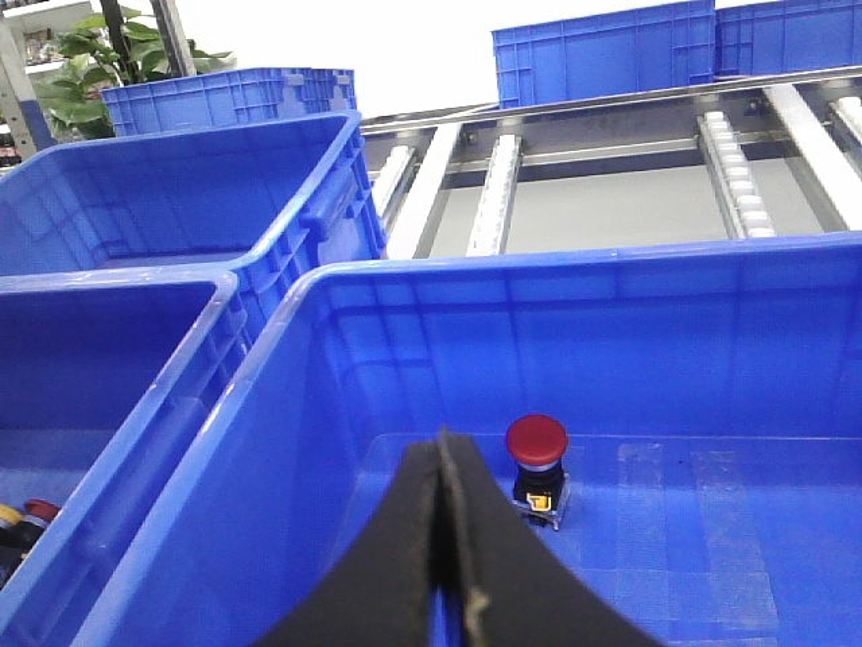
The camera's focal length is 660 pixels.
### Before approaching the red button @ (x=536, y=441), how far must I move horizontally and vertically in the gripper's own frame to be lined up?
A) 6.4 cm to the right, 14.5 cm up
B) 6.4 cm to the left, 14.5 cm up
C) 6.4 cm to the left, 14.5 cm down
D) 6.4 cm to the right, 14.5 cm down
D)

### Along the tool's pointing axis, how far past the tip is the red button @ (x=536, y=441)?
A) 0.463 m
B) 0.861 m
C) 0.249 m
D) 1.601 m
C)

